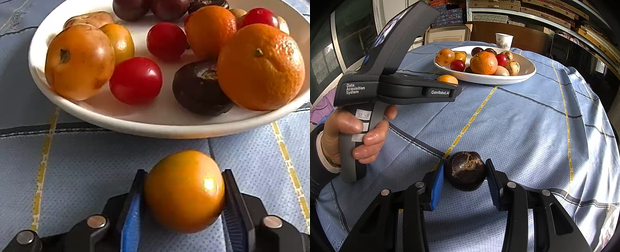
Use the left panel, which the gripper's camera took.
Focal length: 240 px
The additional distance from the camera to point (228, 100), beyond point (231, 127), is 2.6 cm.
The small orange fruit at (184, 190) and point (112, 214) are 3.1 cm apart.
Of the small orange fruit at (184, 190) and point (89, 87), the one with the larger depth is point (89, 87).
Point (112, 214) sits 9.1 cm from the camera.
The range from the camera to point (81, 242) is 7.2 cm.
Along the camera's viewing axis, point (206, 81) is 14.3 cm out.
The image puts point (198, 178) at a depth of 9.8 cm.
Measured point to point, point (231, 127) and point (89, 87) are 8.0 cm apart.
